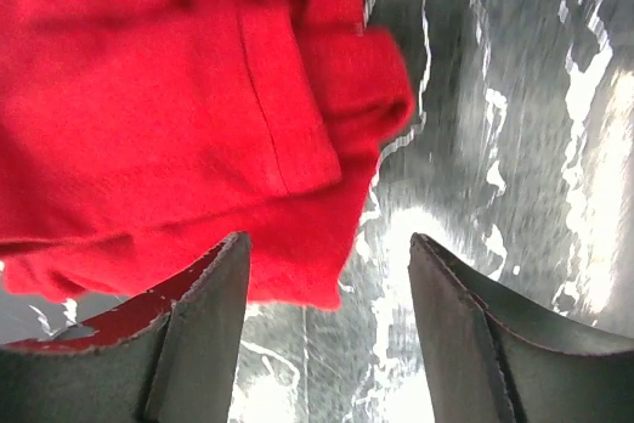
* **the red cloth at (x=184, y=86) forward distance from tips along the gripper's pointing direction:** 6 centimetres
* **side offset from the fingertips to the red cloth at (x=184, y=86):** Left: 5 centimetres
